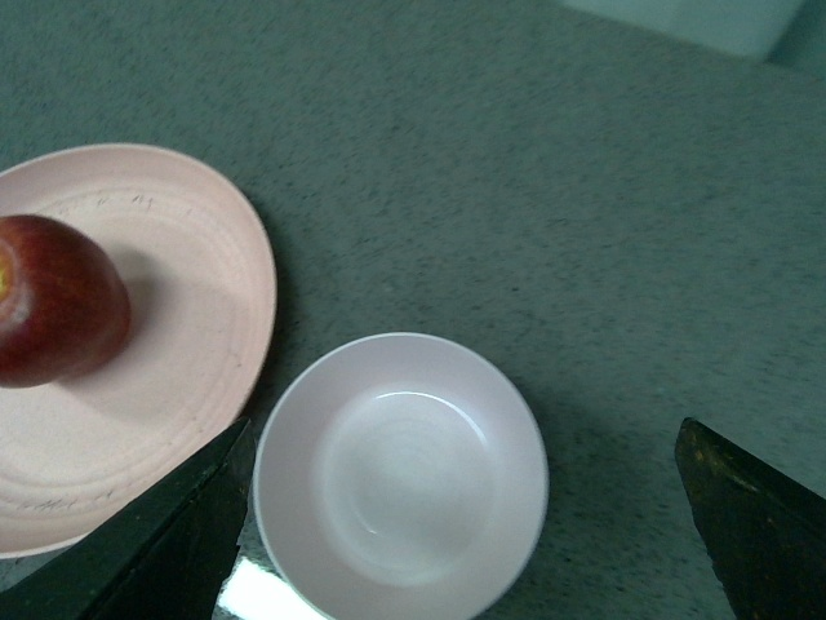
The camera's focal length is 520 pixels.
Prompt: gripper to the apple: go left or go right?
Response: Left

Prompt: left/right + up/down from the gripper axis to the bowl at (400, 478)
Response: Left: 0.6 inches, down: 5.0 inches

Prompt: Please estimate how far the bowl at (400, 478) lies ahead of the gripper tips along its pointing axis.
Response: 4.1 inches

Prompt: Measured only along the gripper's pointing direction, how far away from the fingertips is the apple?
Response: 5.1 inches

